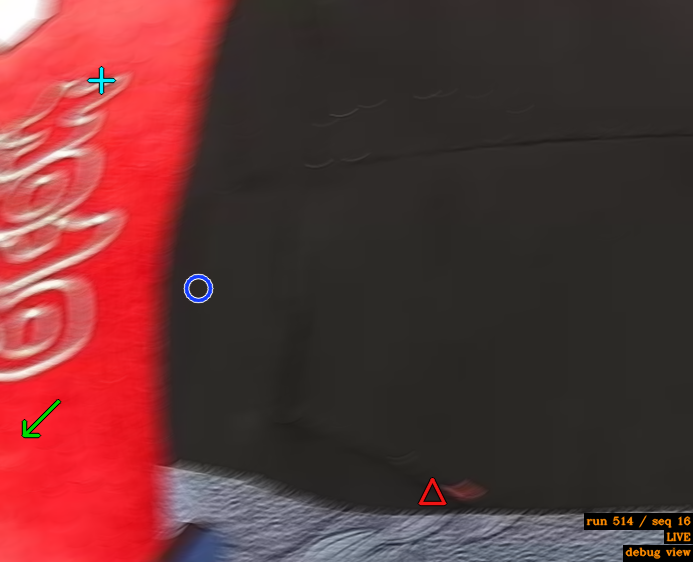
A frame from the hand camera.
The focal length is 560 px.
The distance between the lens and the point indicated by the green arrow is 24.1 cm.
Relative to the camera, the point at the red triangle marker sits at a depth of 17.9 cm.
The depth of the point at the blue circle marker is 22.5 cm.
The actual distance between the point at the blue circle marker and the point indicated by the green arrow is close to 12.5 cm.
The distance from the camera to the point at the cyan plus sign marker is 27.7 cm.
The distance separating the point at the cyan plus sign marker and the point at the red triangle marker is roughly 26.6 cm.
